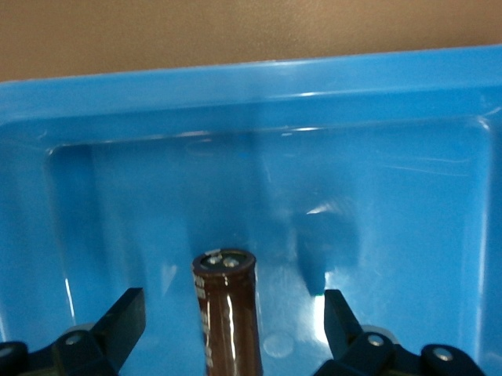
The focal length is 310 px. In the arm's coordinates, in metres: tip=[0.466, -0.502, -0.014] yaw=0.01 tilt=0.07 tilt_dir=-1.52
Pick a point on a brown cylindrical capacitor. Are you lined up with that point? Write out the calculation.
Brown cylindrical capacitor: at (223, 272)
Going straight down, the gripper lands at: (234, 306)
Offset right in the image ≈ -0.002 m
Offset up in the image ≈ 0.033 m
Image right, in the arm's axes = (cos(yaw), sin(yaw)) = (cos(0.01), sin(0.01)) = (1.000, 0.010)
Image up, in the arm's axes = (-sin(yaw), cos(yaw)) = (-0.010, 1.000)
Move = offset right * image right + offset up * image up = -0.002 * (1.000, 0.010) + 0.033 * (-0.010, 1.000) = (-0.002, 0.033) m
New position = tip + move = (0.466, -0.502) + (-0.002, 0.033) = (0.464, -0.469) m
Distance to move = sqrt((-0.002)^2 + 0.033^2) = 0.033 m
Lined up (within 0.02 m)? 0.033 >= 0.02, so no
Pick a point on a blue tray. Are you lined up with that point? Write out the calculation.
Blue tray: at (351, 170)
Going straight down, the gripper lands at: (234, 306)
Offset right in the image ≈ 0.060 m
Offset up in the image ≈ 0.073 m
Image right, in the arm's axes = (cos(yaw), sin(yaw)) = (cos(0.01), sin(0.01)) = (1.000, 0.010)
Image up, in the arm's axes = (-sin(yaw), cos(yaw)) = (-0.010, 1.000)
Move = offset right * image right + offset up * image up = 0.060 * (1.000, 0.010) + 0.073 * (-0.010, 1.000) = (0.059, 0.074) m
New position = tip + move = (0.466, -0.502) + (0.059, 0.074) = (0.525, -0.428) m
Distance to move = sqrt(0.059^2 + 0.074^2) = 0.095 m
Lined up (within 0.02 m)? 0.095 >= 0.02, so no
